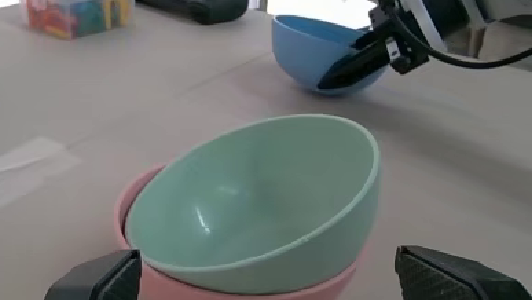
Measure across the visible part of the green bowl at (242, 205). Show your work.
True size ≈ 11.9 cm
Edges: (134, 205), (377, 205)
Size in the image = 377 - 134 = 243 px
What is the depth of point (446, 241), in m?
0.364
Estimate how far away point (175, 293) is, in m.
0.231
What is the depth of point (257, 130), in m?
0.313
